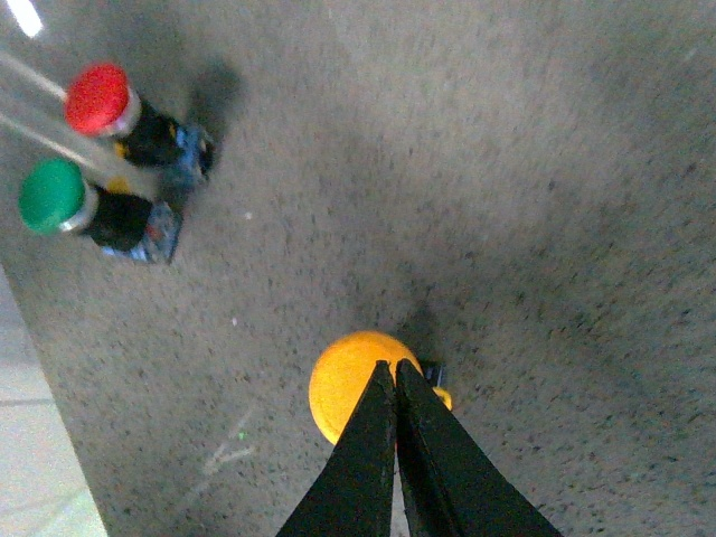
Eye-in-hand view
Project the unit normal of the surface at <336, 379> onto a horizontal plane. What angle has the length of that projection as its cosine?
about 77°

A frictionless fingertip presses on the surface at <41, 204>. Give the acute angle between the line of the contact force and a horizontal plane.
about 87°

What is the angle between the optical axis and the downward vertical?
about 22°

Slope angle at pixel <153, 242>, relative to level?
about 55°

